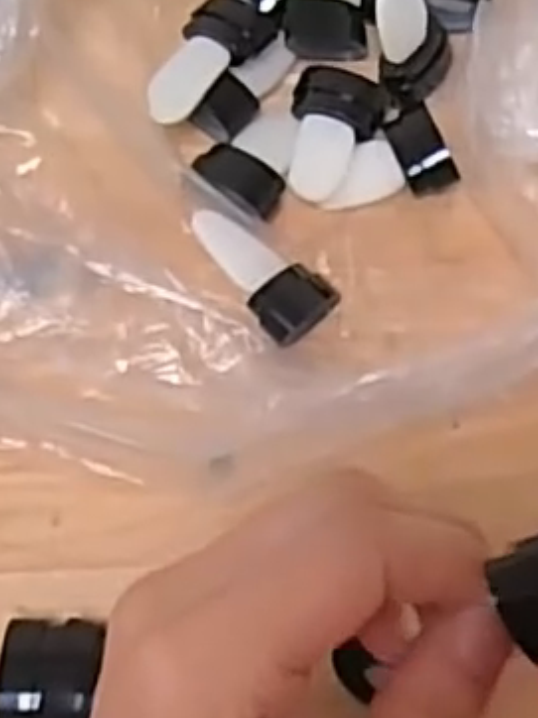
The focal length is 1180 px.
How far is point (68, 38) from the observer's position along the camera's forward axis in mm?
441

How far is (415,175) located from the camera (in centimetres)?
40.2

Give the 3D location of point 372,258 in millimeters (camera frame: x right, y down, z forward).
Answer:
(35, -34, 401)

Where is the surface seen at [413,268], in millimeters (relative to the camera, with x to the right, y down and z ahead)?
(49, -31, 398)

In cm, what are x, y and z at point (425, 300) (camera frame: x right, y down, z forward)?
(5.3, -2.0, 39.4)

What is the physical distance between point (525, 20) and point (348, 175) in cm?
8.2

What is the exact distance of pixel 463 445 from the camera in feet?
1.249

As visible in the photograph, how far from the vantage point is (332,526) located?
0.740 feet

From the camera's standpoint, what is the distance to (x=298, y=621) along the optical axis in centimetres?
21.2

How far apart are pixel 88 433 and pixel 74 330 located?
3.4 centimetres

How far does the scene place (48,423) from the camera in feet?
1.251

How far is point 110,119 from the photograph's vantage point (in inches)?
16.83

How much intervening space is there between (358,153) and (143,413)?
0.116 m

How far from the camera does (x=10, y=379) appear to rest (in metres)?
0.387

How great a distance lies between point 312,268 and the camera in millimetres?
396
